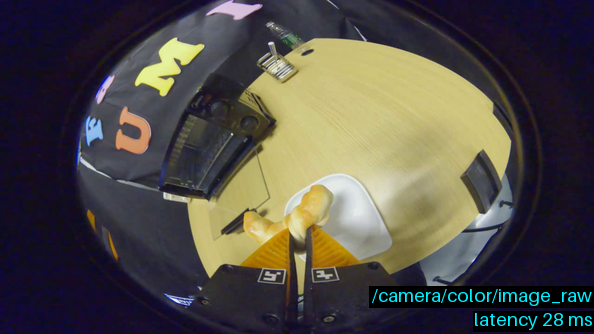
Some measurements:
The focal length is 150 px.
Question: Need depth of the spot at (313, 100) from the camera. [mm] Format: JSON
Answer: {"answer_mm": 273}

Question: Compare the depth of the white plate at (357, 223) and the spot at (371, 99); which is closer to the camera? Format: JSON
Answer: {"answer": "white plate at (357, 223)"}

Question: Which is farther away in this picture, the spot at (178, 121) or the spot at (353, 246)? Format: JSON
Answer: {"answer": "spot at (178, 121)"}

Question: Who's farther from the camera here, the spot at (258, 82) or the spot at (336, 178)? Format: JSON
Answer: {"answer": "spot at (258, 82)"}

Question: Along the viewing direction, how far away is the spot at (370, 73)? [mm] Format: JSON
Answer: {"answer_mm": 205}

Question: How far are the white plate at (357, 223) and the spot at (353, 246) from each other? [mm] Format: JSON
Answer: {"answer_mm": 38}

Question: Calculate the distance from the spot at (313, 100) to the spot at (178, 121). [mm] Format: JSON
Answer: {"answer_mm": 270}

